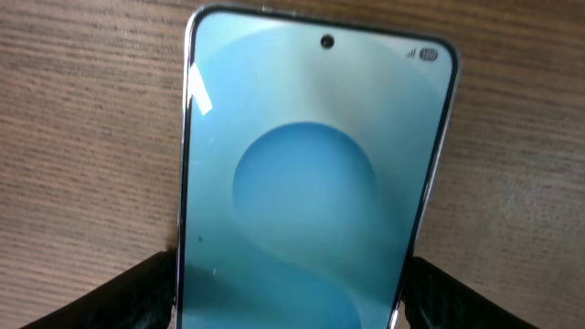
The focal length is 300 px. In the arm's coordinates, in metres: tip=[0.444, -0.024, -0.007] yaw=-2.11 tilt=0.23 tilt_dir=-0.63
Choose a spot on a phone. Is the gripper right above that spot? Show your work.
Phone: pixel (317, 99)
Where the gripper would land: (290, 270)
Offset right in the picture ≈ 0.007 m
Offset up in the picture ≈ 0.054 m
Picture right, in the arm's axes = (cos(yaw), sin(yaw)) = (cos(-2.11), sin(-2.11)) = (-0.513, -0.858)
Picture up, in the arm's axes = (-sin(yaw), cos(yaw)) = (0.858, -0.513)
Move = offset right × picture right + offset up × picture up = 0.007 × (-0.513, -0.858) + 0.054 × (0.858, -0.513) = (0.043, -0.034) m
Target = tip + move = (0.444, -0.024) + (0.043, -0.034) = (0.487, -0.058) m
Length of the move = √(0.043² + (-0.034)²) = 0.055 m
Lined up (within 0.02 m)? 0.055 ≥ 0.02, so no
